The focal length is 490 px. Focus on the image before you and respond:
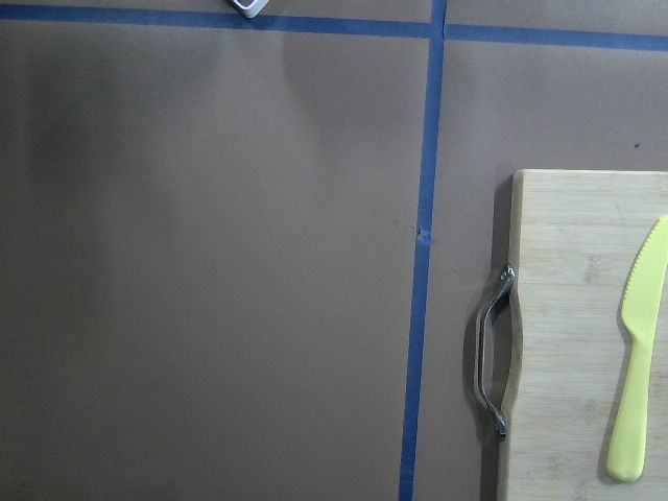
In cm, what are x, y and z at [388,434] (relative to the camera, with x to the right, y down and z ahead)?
(3.7, 12.3, 33.0)

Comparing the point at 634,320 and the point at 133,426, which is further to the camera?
the point at 133,426

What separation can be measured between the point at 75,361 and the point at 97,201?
10.8 cm

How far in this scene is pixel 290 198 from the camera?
320 millimetres

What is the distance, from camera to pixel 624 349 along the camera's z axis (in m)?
0.309

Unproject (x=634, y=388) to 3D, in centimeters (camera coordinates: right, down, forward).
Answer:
(19.1, 8.6, 30.8)

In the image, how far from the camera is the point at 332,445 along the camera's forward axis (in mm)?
330

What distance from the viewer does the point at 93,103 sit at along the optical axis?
0.316 meters

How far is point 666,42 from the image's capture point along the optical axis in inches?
12.30

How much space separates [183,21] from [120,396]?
0.251 metres

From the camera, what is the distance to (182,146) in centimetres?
31.8

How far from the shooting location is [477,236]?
1.053ft

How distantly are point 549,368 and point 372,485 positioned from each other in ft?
0.467

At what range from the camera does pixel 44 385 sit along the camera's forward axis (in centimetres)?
32.7

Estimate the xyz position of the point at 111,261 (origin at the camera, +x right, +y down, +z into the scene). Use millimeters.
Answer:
(-148, 5, 322)

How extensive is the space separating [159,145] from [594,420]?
33.4 cm

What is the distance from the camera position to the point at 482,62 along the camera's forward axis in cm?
31.4

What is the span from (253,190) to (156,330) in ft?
0.374

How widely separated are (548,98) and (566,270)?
11.2cm
